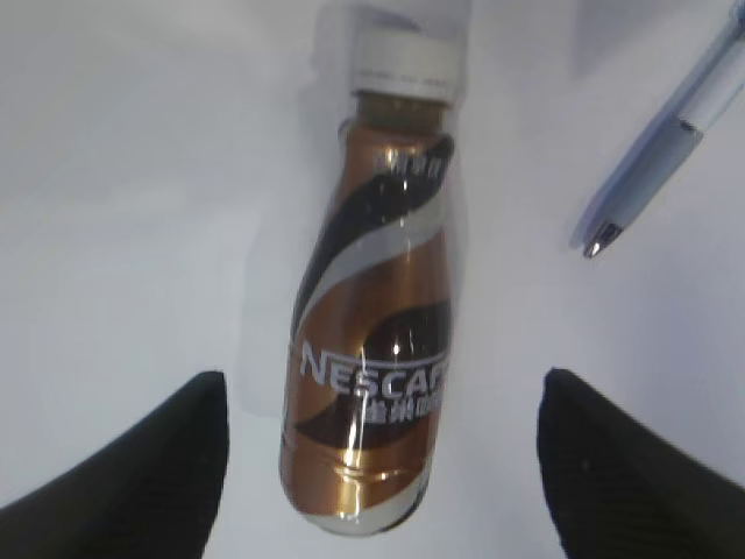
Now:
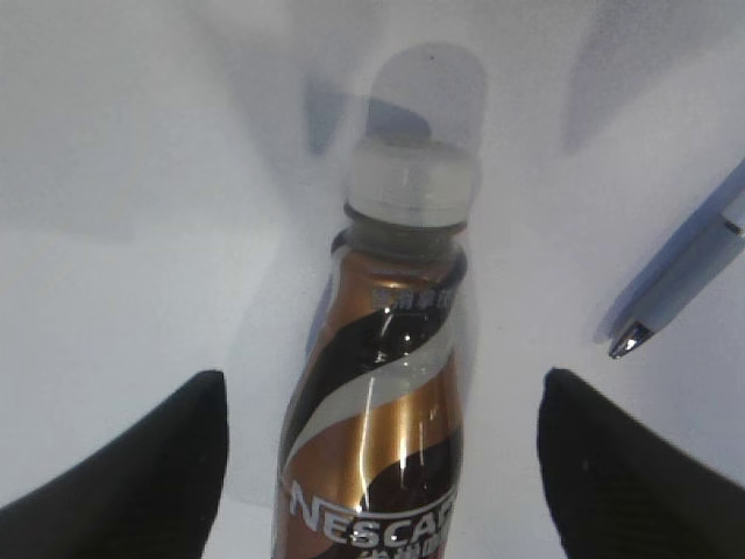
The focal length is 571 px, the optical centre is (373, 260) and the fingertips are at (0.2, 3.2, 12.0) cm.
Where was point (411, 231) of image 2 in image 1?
[406, 100]
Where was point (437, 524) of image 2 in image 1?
[428, 385]
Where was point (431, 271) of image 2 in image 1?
[422, 141]
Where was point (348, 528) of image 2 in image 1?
[351, 377]
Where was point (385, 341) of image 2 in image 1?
[385, 202]
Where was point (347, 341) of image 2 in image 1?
[352, 206]
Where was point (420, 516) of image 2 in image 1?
[414, 370]
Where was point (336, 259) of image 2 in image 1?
[343, 137]
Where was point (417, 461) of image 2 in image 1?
[410, 316]
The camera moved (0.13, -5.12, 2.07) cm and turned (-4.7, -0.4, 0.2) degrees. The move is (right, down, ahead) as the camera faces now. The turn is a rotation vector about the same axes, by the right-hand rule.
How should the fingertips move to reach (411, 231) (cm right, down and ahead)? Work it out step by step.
In image 1: (406, 100)
Lens distortion: small
Corrected for the turn = (406, 100) rotated by (4.7, 0.4, -0.2) degrees = (410, 48)
Parallax in y = 48 − 231 = -183 px
Pixels from centre = 48 − 260 = -212 px
Depth = (focal length × move down − pixels from centre × move ahead) ÷ parallax = (571 × (-5.12) − (-212) × 2.07) ÷ (-183) = (-2923.52 − (-438.84)) ÷ (-183) = -2484.68 ÷ (-183) = 13.6 cm
Right of the camera = (x − centre x) × depth ÷ focal length = (411 − 373) × 13.6 ÷ 571 = 0.9 cm
Down from the camera = (y − centre y) × depth ÷ focal length = (231 − 260) × 13.6 ÷ 571 = -0.7 cm
From the fingertips = (right, down, depth) − fingertips = (0.9, -0.7, 13.6) − (0.2, 3.2, 12.0) = (0.7, -3.9, 1.6) cm
Between the fingers? no
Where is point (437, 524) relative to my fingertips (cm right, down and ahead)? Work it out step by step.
In image 1: (428, 385)
Lens distortion: small
Corrected for the turn = (428, 385) rotated by (4.7, 0.4, -0.2) degrees = (432, 337)
Parallax in y = 337 − 524 = -187 px
Pixels from centre = 337 − 260 = 77 px
Depth = (focal length × move down − pixels from centre × move ahead) ÷ parallax = (571 × (-5.12) − 77 × 2.07) ÷ (-187) = (-2923.52 − 159.39) ÷ (-187) = -3082.91 ÷ (-187) = 16.5 cm
Right of the camera = (x − centre x) × depth ÷ focal length = (437 − 373) × 16.5 ÷ 571 = 1.8 cm
Down from the camera = (y − centre y) × depth ÷ focal length = (524 − 260) × 16.5 ÷ 571 = 7.6 cm
From the fingertips = (right, down, depth) − fingertips = (1.8, 7.6, 16.5) − (0.2, 3.2, 12.0) = (1.6, 4.4, 4.5) cm
Between the fingers? no
